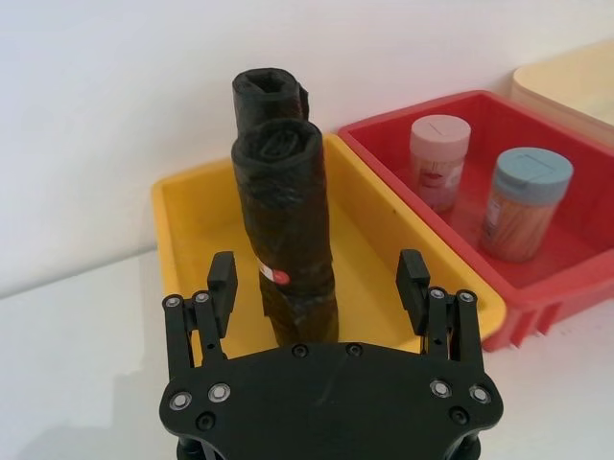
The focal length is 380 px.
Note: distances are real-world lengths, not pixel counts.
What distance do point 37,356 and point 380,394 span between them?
29.5cm

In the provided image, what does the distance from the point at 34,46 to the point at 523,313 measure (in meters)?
0.35

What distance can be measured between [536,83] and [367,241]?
1.046 ft

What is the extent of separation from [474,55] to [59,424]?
19.50 inches

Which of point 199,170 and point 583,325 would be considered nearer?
point 583,325

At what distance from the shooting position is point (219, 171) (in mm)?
337

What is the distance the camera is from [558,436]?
0.727 ft

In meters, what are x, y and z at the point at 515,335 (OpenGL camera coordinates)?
(0.140, -0.070, -0.251)

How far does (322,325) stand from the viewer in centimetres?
22.8

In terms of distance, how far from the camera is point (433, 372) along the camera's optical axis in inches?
4.36

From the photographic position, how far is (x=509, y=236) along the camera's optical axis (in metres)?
0.30

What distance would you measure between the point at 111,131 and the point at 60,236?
0.10m

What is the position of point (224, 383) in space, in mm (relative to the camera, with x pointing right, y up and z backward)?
(-23, -43, -107)

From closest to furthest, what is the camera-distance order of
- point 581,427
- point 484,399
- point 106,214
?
1. point 484,399
2. point 581,427
3. point 106,214

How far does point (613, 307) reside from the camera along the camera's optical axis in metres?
0.29

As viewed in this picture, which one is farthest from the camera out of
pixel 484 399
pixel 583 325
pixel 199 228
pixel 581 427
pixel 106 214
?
pixel 199 228

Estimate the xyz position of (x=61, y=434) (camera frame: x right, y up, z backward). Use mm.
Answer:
(-159, -132, -243)

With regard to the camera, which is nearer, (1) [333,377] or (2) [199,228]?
(1) [333,377]

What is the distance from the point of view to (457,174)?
339 mm

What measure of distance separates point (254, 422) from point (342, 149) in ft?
0.91

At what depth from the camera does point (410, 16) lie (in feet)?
1.14

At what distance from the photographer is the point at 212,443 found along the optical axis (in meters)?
0.09
